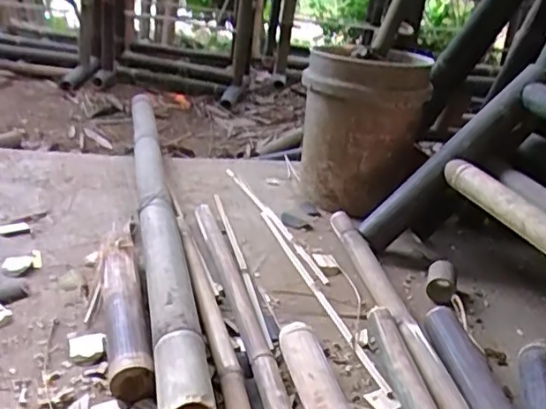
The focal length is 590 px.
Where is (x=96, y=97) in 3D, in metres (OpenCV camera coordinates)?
(-0.738, -0.448, 2.472)

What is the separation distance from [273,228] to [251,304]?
31.4cm

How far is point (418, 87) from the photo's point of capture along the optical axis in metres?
1.304

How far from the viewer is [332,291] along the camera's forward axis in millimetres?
1095

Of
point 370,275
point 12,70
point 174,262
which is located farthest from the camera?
point 12,70

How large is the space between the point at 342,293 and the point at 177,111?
61.38 inches

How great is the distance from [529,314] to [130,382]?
747mm

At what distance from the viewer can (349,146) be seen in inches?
52.65

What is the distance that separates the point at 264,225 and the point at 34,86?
1.698 meters

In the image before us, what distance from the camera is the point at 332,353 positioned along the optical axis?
937mm

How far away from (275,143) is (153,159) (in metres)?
1.042

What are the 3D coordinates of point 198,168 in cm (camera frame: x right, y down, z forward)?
(-19.9, -9.6, 159.4)

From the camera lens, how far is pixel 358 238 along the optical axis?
1232 millimetres

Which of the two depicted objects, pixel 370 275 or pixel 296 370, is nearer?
pixel 296 370

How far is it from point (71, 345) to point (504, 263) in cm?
89.3

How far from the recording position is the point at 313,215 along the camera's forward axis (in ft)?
4.540

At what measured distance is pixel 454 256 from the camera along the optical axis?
1264 millimetres

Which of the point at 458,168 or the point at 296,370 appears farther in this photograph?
the point at 458,168

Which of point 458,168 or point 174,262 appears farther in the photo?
point 458,168

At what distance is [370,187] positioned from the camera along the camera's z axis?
4.485ft

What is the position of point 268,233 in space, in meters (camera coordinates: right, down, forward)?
(-0.010, 0.062, 1.282)

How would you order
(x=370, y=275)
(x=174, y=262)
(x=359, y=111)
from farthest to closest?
1. (x=359, y=111)
2. (x=370, y=275)
3. (x=174, y=262)

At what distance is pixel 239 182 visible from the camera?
1504mm
